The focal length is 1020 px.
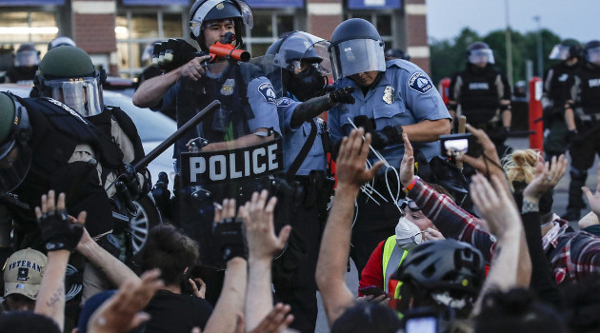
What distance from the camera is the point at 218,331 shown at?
3.61m

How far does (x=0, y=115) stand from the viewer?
175 inches

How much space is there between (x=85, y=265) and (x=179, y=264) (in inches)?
27.3

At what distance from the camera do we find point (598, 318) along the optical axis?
2848mm

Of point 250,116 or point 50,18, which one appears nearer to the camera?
point 250,116

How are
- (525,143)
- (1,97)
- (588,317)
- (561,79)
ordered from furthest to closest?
(525,143)
(561,79)
(1,97)
(588,317)

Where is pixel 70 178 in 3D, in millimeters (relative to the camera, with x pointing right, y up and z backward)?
(-1030, -53, -4562)

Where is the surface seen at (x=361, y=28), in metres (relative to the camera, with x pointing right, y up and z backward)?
(0.35, 0.78, -5.76)

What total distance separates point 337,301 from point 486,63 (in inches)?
405

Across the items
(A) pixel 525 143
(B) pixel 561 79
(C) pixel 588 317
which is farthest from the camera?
(A) pixel 525 143

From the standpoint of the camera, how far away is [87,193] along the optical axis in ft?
15.4

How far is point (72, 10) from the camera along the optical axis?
22.8 m

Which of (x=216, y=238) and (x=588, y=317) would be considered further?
(x=216, y=238)

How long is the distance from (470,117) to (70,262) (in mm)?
8919

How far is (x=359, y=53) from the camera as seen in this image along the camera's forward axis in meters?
5.64

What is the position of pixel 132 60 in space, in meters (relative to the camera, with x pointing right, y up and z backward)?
(-3.96, 2.51, -24.11)

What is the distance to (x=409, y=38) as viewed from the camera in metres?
26.7

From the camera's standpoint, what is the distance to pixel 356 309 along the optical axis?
288 cm

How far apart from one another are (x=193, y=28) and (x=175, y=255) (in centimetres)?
172

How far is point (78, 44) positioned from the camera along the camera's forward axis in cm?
2278

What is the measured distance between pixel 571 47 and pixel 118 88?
593cm

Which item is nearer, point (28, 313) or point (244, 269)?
point (28, 313)

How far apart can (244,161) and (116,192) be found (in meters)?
0.65
